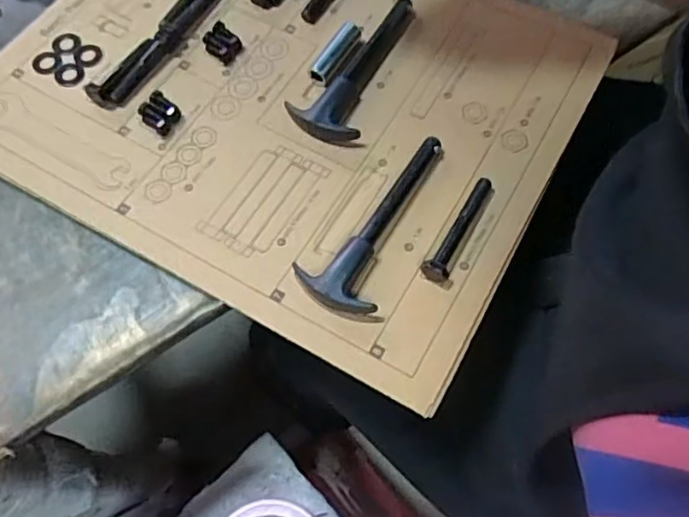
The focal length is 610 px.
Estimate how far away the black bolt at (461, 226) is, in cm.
37.5
